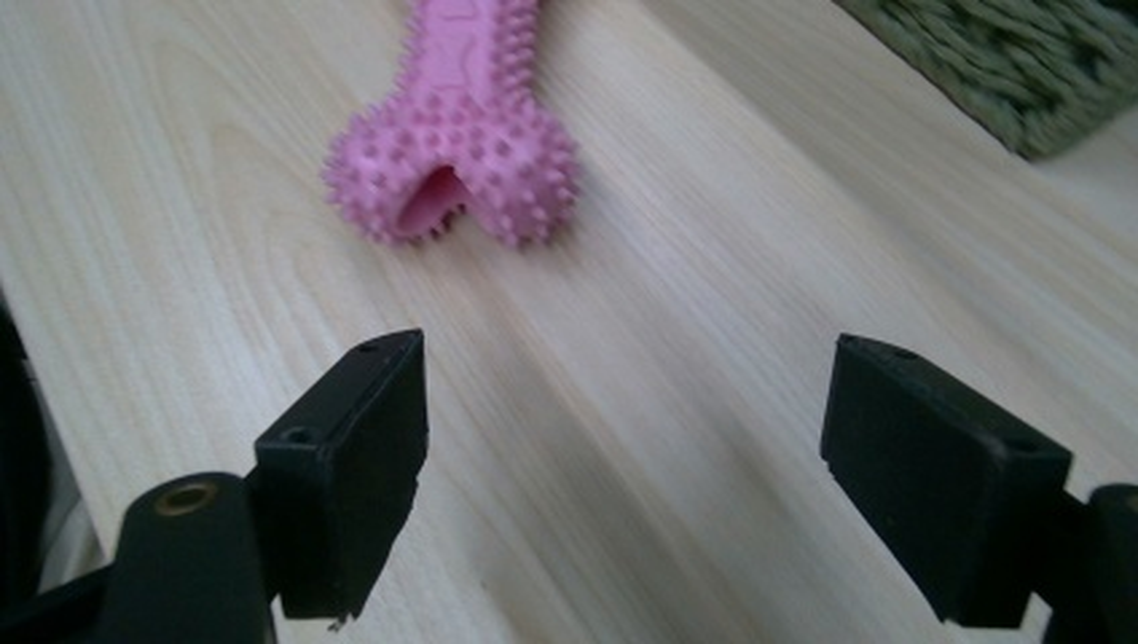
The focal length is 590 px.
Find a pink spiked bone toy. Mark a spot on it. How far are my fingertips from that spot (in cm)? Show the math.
Where the fingertips would meet: pixel (614, 355), depth ≈ 11.2 cm
Pink spiked bone toy: pixel (460, 146), depth ≈ 12.6 cm
Ahead = object depth - fingertip depth = 12.6 - 11.2 = 1.4 cm
Right of the fingertips ≈ -3.2 cm
Down from the fingertips ≈ -4.4 cm
Total distance = √(ahead² + right² + down²) = √(1.4² + (-3.2)² + (-4.4)²) = 5.6 cm
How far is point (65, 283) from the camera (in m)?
0.155
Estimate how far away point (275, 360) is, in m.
0.143
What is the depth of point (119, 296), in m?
0.153
